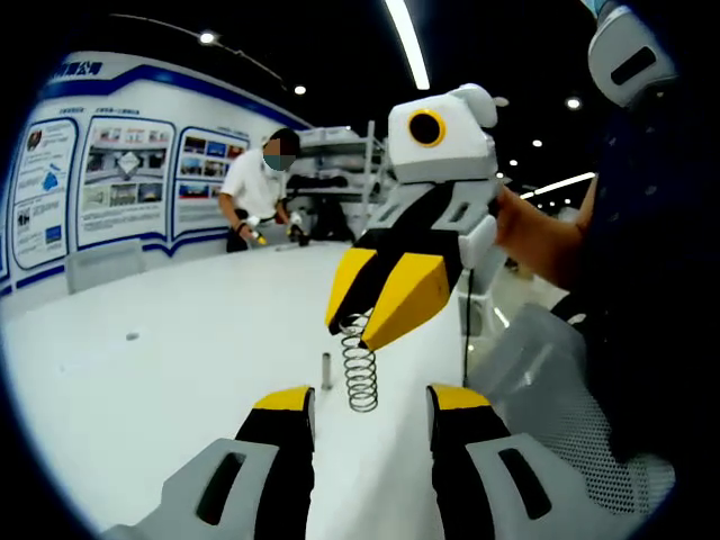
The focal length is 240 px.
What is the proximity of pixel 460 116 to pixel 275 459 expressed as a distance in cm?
19.2

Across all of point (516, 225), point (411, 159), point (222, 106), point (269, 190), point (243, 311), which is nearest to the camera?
point (411, 159)

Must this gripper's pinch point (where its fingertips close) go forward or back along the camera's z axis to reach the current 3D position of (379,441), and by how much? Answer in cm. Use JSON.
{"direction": "forward", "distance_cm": 10.9}

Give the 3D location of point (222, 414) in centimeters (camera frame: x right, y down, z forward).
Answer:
(-18.1, 17.3, 22.2)

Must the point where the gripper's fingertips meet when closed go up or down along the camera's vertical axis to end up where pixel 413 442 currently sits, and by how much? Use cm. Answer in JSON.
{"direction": "down", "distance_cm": 13.4}

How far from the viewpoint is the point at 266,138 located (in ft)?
8.127

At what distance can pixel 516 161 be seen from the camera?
3.907 meters

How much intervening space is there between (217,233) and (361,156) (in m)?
2.069

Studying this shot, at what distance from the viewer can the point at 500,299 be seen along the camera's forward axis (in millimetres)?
2776

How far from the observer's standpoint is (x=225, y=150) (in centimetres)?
198.9

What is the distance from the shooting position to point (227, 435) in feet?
0.632

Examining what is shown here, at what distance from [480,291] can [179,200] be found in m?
2.526

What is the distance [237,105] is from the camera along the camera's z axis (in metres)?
1.883

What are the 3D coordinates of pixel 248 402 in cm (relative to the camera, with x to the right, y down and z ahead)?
(-15.6, 16.6, 25.5)

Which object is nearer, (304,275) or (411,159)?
(411,159)

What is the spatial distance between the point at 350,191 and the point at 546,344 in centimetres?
228.1

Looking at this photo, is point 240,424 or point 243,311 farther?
point 243,311

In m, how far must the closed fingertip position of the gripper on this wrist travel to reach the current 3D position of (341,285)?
0.057

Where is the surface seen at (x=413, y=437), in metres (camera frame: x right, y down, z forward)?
(0.056, 0.190, 0.232)

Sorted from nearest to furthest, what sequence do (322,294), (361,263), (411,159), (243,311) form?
(361,263), (411,159), (243,311), (322,294)

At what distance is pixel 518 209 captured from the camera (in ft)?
0.671

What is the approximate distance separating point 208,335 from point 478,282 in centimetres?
115.8

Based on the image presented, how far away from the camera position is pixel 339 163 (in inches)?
120.00

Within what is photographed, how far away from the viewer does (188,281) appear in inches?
26.46

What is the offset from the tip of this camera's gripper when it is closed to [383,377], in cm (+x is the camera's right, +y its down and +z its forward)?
(2.3, 9.9, 23.2)

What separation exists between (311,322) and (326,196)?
232.9 cm

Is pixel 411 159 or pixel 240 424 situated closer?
pixel 411 159
